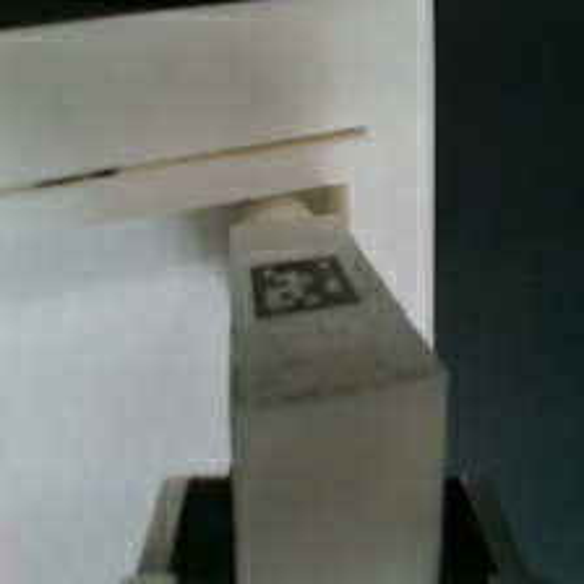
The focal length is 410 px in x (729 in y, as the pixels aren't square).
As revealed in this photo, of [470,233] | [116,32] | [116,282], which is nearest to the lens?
[116,32]

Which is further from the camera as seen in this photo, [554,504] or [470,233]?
[554,504]

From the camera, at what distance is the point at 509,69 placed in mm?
147

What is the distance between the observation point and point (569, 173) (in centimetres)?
15.8

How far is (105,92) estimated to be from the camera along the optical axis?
0.327 feet

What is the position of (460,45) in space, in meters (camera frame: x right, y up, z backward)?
(0.056, 0.047, -0.142)

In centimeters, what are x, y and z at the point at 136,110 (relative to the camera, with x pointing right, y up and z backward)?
(-3.9, 2.4, -10.2)

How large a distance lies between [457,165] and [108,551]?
0.481 feet

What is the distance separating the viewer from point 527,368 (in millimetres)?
169

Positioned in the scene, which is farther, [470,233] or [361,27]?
[470,233]

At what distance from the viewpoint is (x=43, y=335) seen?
0.429ft

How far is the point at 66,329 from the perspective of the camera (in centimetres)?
13.2

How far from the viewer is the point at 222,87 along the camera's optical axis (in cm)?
10.4

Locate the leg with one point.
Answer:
(335, 366)

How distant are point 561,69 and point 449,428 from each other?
0.086 metres

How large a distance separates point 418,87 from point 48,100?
9.4cm

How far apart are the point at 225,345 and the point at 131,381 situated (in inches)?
1.24

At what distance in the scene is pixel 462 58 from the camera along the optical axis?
14.3 centimetres
